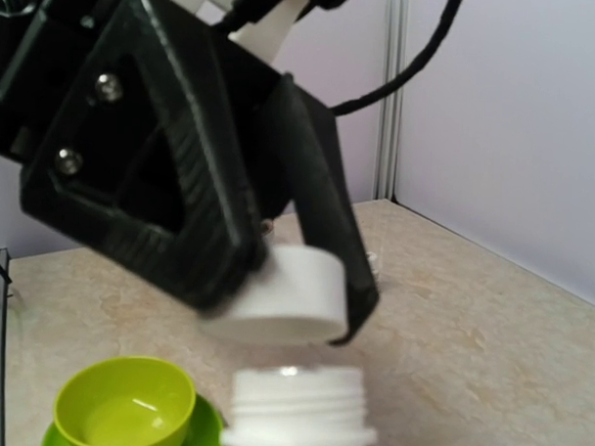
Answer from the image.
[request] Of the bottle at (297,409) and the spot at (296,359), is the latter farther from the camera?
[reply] Yes
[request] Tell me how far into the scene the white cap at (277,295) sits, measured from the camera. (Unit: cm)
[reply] About 8.1 cm
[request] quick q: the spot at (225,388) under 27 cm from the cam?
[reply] No
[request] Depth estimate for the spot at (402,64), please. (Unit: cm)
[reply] About 95.5 cm
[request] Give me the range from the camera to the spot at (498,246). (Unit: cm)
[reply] About 81.6 cm
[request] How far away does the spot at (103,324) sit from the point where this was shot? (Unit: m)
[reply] About 0.557 m
